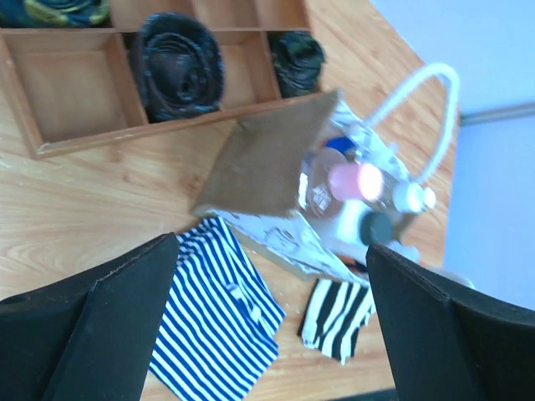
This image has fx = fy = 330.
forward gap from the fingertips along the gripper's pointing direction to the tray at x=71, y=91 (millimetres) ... 184
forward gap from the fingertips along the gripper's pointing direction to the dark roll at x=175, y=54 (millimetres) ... 212
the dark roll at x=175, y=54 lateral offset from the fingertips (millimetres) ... left by 93
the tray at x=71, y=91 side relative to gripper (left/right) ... left
